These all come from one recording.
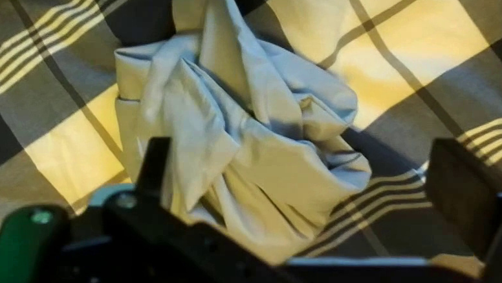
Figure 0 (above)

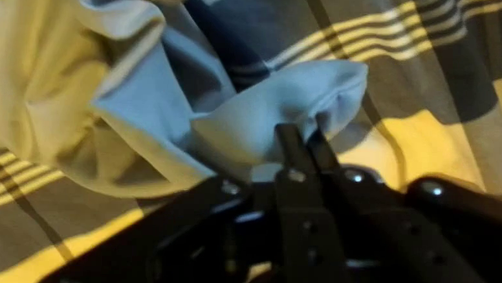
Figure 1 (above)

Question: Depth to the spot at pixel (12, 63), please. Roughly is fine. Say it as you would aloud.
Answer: Twenty-five centimetres.

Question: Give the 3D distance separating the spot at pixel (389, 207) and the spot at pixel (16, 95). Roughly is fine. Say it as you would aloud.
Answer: Twenty-three centimetres.

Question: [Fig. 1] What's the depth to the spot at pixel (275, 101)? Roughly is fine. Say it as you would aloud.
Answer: Seventeen centimetres.

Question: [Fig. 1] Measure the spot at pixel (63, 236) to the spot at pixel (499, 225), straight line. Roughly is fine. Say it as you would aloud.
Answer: Thirty-six centimetres.

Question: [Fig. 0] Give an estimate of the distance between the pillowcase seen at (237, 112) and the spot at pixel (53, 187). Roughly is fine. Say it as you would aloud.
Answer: Twenty-three centimetres.

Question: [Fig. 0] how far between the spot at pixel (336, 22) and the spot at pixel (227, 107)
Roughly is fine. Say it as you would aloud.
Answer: Fourteen centimetres.

